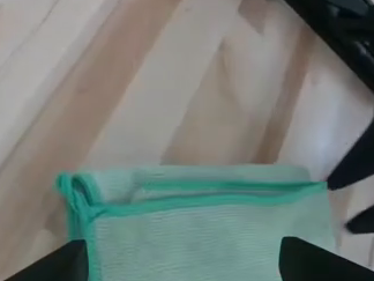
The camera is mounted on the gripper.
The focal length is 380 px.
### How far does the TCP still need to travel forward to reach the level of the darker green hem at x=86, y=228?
0.093 meters

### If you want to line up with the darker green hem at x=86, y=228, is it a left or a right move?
left

